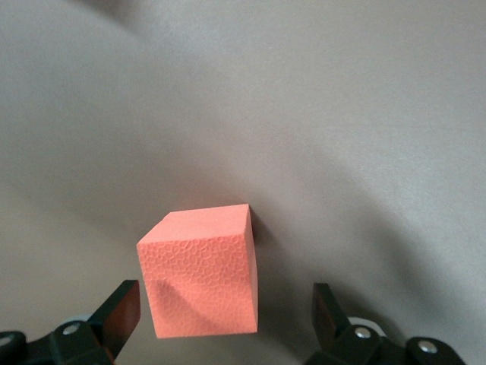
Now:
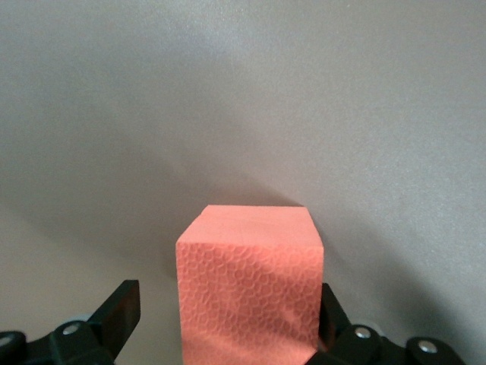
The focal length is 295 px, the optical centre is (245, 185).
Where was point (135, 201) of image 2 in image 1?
[114, 207]
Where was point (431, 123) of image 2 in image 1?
[339, 135]
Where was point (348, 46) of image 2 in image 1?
[272, 78]
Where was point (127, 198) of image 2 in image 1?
[108, 204]
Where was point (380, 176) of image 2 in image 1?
[304, 177]
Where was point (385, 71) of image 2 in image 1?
[301, 97]
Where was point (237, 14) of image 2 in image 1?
[184, 57]
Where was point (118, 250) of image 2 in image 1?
[103, 247]
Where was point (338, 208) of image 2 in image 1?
[274, 204]
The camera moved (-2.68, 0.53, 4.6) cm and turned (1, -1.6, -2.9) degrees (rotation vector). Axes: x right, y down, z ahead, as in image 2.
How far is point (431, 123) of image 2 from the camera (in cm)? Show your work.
In image 1: (339, 135)
Lens distortion: small
With the camera's turn undone = (339, 135) rotated by (-1, 1.6, 2.9) degrees = (350, 145)
Shift in x = 350 − 431 = -81 px
Pixels from centre = 350 − 245 = 105 px
Depth = (focal length × move right − pixels from centre × move ahead) ÷ shift = (295 × (-2.68) − 105 × 4.6) ÷ (-81) = (-790.6 − 483) ÷ (-81) = -1273.6 ÷ (-81) = 15.7 cm
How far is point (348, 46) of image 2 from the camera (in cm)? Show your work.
In image 1: (272, 78)
Lens distortion: small
With the camera's turn undone = (272, 78) rotated by (-1, 1.6, 2.9) degrees = (285, 85)
Shift in x = 285 − 348 = -63 px
Pixels from centre = 285 − 245 = 40 px
Depth = (focal length × move right − pixels from centre × move ahead) ÷ shift = (295 × (-2.68) − 40 × 4.6) ÷ (-63) = (-790.6 − 184) ÷ (-63) = -974.6 ÷ (-63) = 15.5 cm
